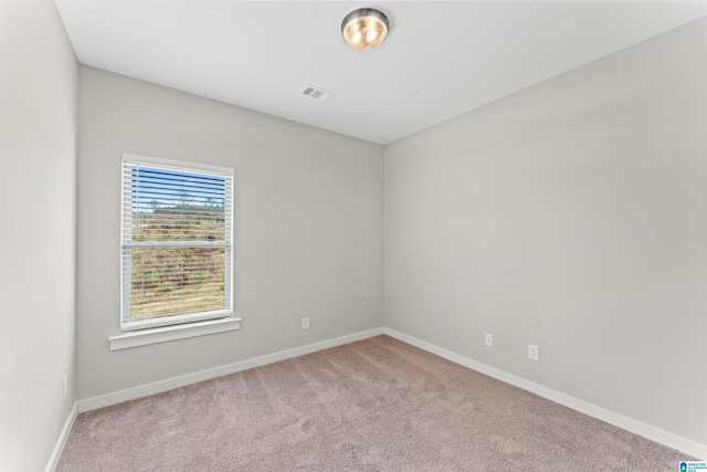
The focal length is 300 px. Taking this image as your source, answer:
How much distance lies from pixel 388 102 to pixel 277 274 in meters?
2.10

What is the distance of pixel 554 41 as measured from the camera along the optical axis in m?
2.06

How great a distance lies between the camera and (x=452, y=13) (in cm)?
182

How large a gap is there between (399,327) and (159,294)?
9.00 feet

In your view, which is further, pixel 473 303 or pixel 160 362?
pixel 473 303

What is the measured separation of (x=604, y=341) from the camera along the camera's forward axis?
222 cm

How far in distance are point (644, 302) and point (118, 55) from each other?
409 cm

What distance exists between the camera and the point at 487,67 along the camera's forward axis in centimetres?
237

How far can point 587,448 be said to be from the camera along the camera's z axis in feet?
6.27

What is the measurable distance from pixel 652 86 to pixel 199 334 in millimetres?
3976

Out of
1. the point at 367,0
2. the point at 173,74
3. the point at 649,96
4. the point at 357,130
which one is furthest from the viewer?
the point at 357,130

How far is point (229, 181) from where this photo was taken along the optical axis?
9.78 ft

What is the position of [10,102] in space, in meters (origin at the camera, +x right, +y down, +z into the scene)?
(-1.36, -0.53, 1.20)

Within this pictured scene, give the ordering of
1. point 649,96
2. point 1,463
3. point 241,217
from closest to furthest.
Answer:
point 1,463, point 649,96, point 241,217

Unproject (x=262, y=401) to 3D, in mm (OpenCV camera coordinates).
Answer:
(-738, 1342, 2457)

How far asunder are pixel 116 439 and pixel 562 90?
412cm

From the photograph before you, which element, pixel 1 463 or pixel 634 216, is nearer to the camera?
pixel 1 463

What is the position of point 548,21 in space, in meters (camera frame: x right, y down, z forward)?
(1.21, -1.33, 1.88)

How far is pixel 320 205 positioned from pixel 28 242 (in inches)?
99.2

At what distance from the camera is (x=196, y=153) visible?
278cm

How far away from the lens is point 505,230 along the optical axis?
2852mm

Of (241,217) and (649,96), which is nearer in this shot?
(649,96)

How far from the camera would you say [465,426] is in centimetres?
214
